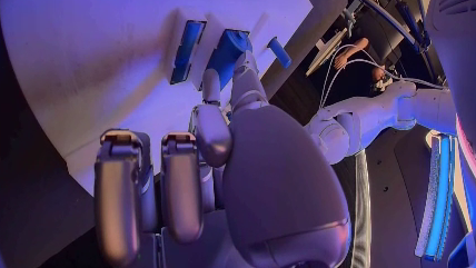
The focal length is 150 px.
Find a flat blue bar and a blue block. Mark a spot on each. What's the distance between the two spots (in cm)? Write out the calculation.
Flat blue bar: pixel (187, 51), depth ~ 11.4 cm
Blue block: pixel (227, 55), depth ~ 12.7 cm
Difference in the image plane ~ 3.2 cm
Depth difference = 12.7 - 11.4 = 1.3 cm
Total distance = sqrt(difference in the image plane**2 + depth difference**2) = sqrt(3.2**2 + 1.3**2) = 3.5 cm
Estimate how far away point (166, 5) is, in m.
0.083
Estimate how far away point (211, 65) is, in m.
0.137
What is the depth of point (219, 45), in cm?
12.4
